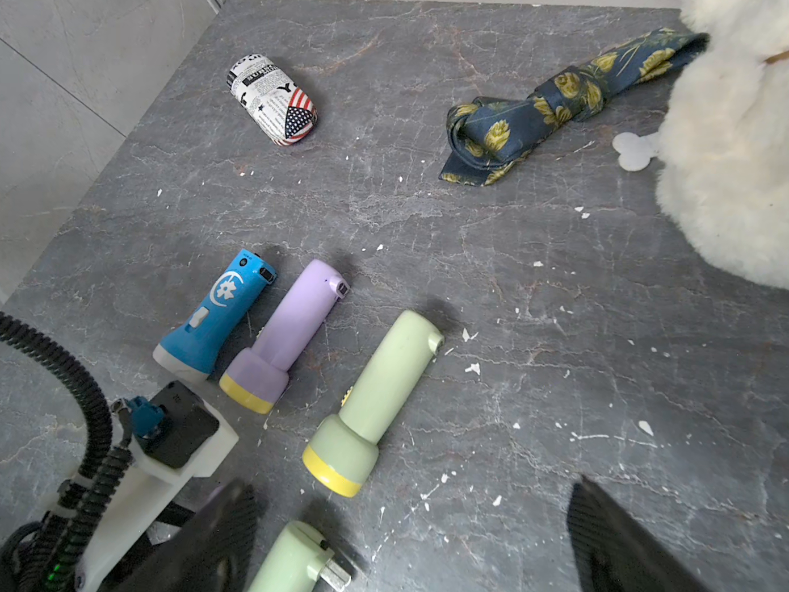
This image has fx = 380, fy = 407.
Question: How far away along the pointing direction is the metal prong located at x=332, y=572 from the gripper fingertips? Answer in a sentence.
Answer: In the gripper's forward direction, the gap from the tips to the metal prong located at x=332, y=572 measures 8.0 centimeters.

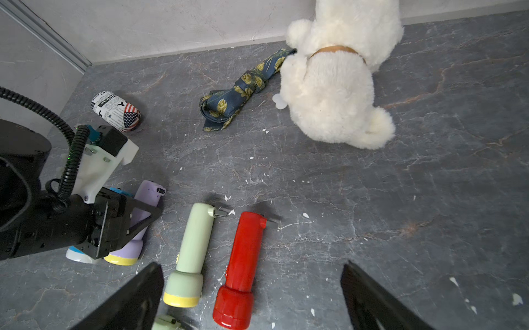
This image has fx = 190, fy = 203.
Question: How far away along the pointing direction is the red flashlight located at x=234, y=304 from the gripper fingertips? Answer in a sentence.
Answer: In the gripper's forward direction, the gap from the tips to the red flashlight located at x=234, y=304 measures 5.8 centimeters.

